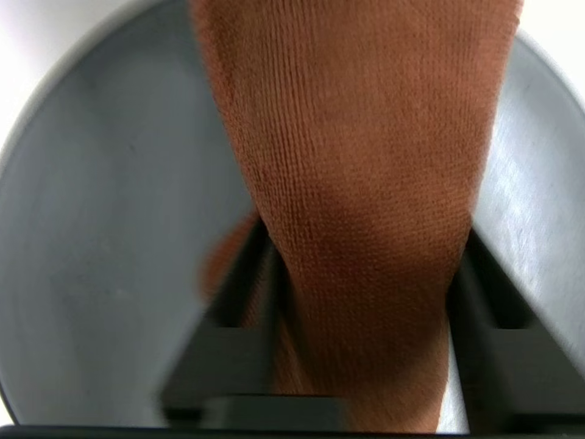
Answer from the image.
(1) From the camera, how far is pixel <9, 22>?
Solution: About 0.161 meters
(2) Locate the plate and estimate the distance from the camera (metres).
Solution: <99, 244>, 0.163 meters
(3) Would you say pixel <33, 269> sits under 0.2 meters away from the camera?
Solution: Yes
